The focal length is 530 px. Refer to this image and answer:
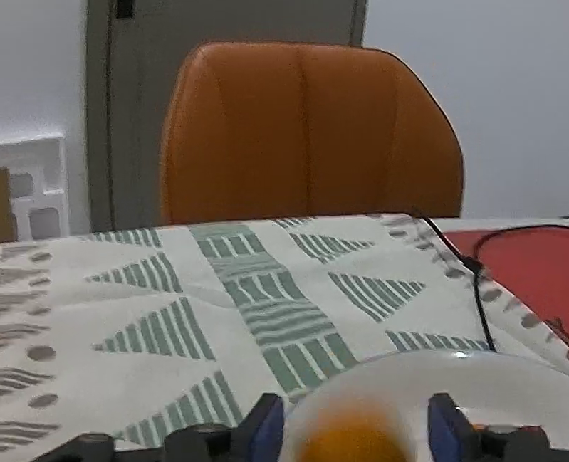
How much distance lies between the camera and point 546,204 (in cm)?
100.5

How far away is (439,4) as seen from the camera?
4.241 feet

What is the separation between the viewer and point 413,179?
0.811m

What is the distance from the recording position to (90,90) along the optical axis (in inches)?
59.26

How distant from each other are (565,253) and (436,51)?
0.965 m

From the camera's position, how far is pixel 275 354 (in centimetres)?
32.7

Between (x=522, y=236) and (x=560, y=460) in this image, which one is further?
(x=522, y=236)

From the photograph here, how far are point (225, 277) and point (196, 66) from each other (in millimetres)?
390

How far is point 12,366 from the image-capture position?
0.294 m

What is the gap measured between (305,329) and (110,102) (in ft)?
4.582

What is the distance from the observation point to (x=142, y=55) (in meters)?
1.518

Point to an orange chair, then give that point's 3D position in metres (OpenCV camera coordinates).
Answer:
[310,132], at (0.037, -0.149, 0.793)

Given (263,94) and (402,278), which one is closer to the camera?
(402,278)

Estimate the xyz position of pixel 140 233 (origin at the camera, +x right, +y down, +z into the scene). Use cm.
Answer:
(-13.3, 0.1, 47.7)

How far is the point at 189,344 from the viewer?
0.329 m

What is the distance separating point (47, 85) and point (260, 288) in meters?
1.368

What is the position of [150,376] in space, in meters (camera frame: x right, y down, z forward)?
(-0.081, 0.084, 0.298)

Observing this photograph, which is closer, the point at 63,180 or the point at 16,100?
the point at 16,100

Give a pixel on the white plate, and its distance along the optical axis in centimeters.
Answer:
[542, 380], 25.9 centimeters
